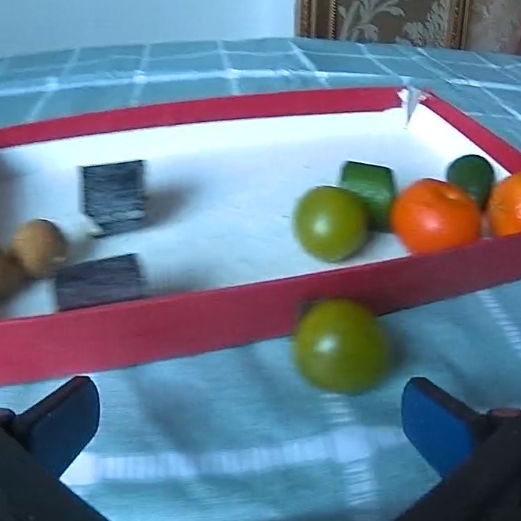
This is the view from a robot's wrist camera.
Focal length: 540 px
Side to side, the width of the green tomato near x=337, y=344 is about 3.2 cm.
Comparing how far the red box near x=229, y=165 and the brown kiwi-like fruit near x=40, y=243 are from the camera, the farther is the red box.
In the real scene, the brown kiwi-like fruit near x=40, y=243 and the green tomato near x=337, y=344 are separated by 13.1 cm, point to point.
